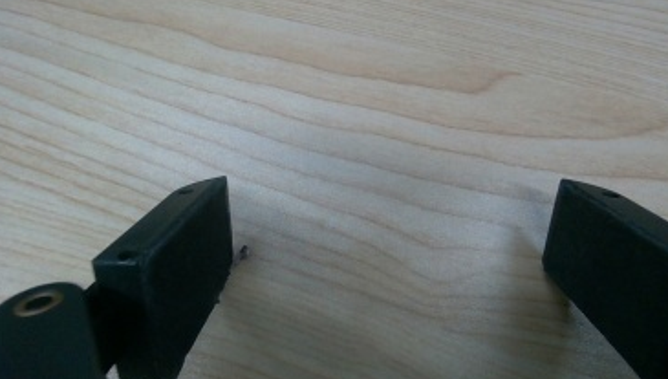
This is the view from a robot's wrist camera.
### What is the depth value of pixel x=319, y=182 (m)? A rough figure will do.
Depth: 0.11 m.

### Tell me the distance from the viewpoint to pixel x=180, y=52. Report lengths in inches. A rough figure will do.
That's 6 in.

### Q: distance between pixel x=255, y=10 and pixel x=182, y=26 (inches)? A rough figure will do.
About 1 in apart.

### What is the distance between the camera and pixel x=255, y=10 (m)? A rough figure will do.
It's roughly 0.15 m from the lens.

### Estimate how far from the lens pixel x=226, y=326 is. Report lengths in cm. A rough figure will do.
About 10 cm from the camera.

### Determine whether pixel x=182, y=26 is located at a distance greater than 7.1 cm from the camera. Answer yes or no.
yes

